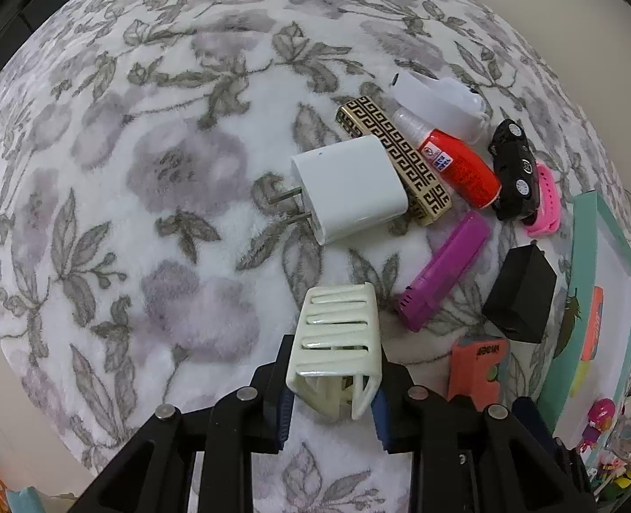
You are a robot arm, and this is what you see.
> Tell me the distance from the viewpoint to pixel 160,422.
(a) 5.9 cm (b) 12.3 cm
(a)
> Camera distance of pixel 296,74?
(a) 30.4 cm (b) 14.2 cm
(b)
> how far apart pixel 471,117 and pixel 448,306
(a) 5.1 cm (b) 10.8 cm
(b)
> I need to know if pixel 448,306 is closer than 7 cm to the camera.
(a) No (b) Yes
(a)
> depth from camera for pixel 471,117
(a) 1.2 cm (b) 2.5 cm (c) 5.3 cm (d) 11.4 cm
(d)
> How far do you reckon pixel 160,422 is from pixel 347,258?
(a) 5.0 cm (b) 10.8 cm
(b)
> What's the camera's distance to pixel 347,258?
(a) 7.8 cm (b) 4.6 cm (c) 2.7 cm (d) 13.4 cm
(d)
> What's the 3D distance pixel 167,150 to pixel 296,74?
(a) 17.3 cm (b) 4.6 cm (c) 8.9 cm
(c)
